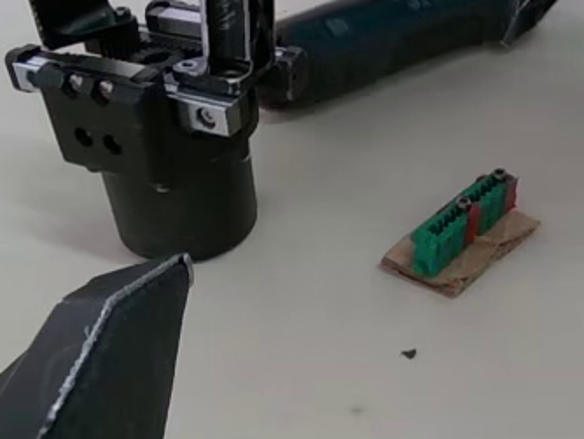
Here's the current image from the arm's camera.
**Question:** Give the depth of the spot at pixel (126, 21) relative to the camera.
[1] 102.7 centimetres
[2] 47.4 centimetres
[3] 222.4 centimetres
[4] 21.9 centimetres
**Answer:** [4] 21.9 centimetres

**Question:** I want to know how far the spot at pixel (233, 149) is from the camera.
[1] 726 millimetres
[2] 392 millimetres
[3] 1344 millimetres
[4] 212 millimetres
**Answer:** [4] 212 millimetres

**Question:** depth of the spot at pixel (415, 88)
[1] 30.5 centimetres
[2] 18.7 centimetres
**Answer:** [1] 30.5 centimetres

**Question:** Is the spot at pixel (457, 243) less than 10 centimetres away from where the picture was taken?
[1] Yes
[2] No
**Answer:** [2] No

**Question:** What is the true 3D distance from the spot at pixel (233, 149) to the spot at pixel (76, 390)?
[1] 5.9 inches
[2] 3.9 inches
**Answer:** [1] 5.9 inches

